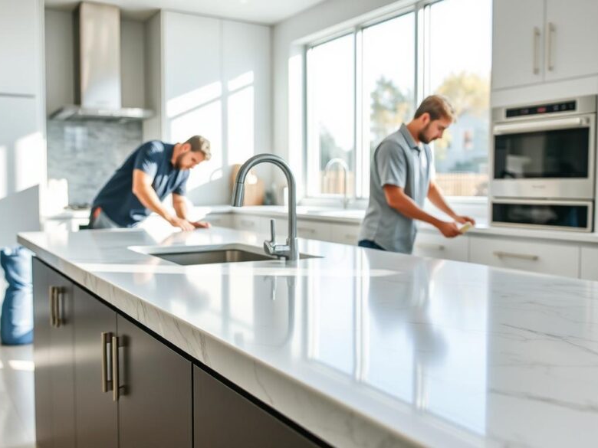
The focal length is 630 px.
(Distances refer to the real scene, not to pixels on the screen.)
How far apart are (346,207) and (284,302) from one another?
3904mm

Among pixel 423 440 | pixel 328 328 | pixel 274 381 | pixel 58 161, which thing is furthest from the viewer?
pixel 58 161

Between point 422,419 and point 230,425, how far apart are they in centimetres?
40

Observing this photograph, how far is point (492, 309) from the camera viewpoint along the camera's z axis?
110cm

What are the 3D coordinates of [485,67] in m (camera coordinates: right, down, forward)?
(1.15, -0.97, 3.95)

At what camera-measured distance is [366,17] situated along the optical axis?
4799 millimetres

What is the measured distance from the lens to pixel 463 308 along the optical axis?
1.10 m

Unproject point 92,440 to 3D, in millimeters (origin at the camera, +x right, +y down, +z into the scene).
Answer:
(-537, 564, 1622)

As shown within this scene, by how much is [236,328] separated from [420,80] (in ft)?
12.5

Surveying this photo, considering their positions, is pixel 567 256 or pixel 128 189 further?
pixel 128 189

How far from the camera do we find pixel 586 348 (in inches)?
32.8

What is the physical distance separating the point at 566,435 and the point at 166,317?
2.26ft

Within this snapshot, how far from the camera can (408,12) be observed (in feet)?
15.1

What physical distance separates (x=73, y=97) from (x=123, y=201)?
218cm

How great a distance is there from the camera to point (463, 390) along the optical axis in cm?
66

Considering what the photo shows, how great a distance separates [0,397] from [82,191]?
264 centimetres

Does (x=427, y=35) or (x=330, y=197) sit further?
(x=330, y=197)

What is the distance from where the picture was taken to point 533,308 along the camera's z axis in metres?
1.11

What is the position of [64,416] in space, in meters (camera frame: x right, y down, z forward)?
(-0.74, 0.61, 1.95)

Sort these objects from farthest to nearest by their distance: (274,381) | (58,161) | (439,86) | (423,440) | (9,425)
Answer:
(58,161) → (439,86) → (9,425) → (274,381) → (423,440)

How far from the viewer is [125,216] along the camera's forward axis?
3.61 m

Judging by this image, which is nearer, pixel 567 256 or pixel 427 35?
pixel 567 256

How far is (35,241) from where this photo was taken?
7.59 feet
